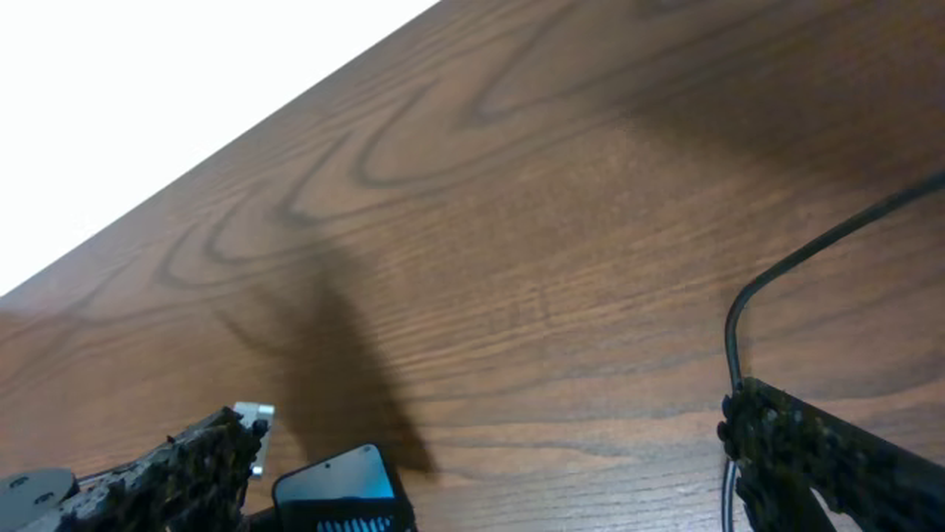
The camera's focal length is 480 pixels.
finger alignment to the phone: 3 in left, 8 in down.
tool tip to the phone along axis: 6 in.
